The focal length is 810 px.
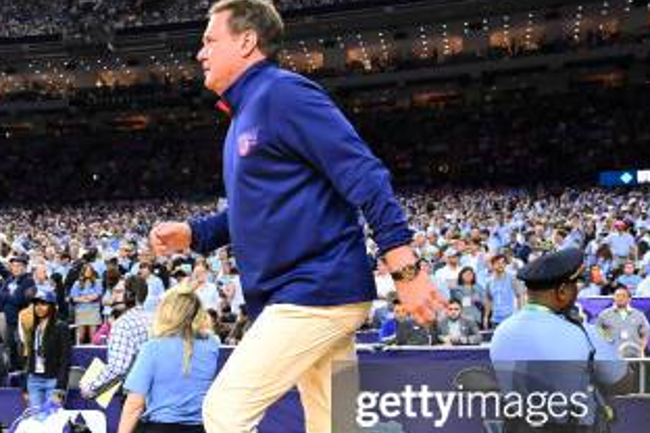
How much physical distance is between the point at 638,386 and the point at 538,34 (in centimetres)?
3437

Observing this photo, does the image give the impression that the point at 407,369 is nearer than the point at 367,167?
No

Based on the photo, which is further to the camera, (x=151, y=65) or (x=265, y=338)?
(x=151, y=65)

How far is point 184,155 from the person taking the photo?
39.5 metres

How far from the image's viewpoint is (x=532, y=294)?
14.2 feet

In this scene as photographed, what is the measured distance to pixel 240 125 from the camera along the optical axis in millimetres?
2327

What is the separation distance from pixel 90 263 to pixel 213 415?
1094 centimetres

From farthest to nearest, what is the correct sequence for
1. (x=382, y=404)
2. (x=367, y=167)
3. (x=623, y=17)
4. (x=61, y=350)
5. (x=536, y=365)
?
(x=623, y=17) > (x=61, y=350) > (x=382, y=404) > (x=536, y=365) > (x=367, y=167)

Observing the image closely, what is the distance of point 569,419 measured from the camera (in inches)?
164

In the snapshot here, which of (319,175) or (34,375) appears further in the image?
(34,375)

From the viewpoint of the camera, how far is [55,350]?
7343mm

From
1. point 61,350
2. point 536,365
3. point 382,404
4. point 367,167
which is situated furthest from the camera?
point 61,350

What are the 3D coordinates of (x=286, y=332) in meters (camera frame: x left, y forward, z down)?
(0.11, 2.20, 0.31)

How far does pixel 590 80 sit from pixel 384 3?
10301 millimetres

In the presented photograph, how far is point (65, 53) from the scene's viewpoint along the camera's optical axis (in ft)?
123

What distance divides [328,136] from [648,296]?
929 cm

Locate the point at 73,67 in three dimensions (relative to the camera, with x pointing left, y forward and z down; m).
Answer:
(12.99, 41.51, -7.72)

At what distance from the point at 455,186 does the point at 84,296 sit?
1061 inches

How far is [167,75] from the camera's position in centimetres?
4221

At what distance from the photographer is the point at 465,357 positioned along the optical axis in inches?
276

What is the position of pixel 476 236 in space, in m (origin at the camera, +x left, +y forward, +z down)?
(-2.58, 14.67, 0.37)

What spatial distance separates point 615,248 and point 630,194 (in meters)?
15.0

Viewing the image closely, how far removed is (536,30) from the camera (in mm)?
38992
